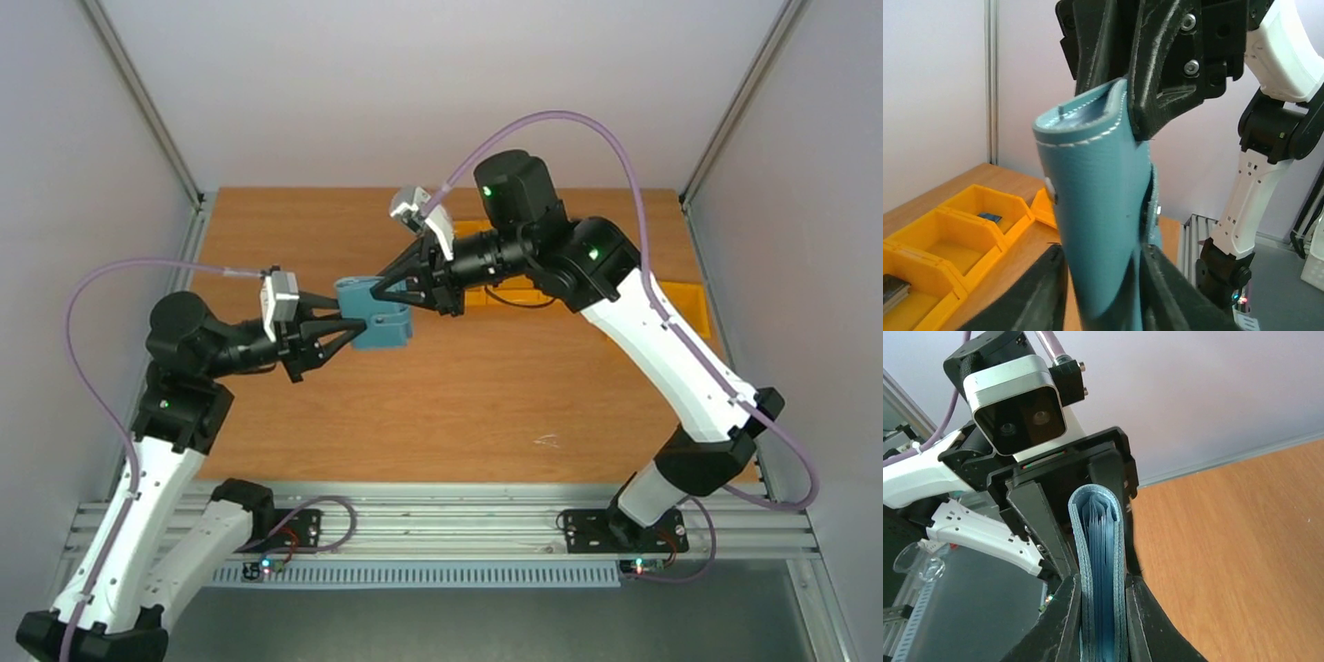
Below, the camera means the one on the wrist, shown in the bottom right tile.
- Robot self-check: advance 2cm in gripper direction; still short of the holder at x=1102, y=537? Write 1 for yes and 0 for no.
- 0
